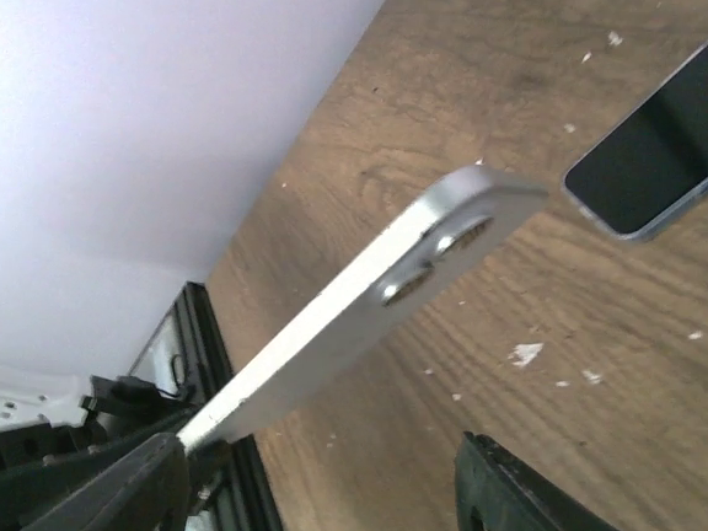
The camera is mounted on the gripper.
Question: Would rotating the camera to the left push the dark phone at <645, 172> further from the centre of view?
Answer: yes

Question: If the gripper was sweeping rightward in the camera view to line up with the dark phone at <645, 172> and stopped now, which describes its error, stopped short or overshot?
Answer: stopped short

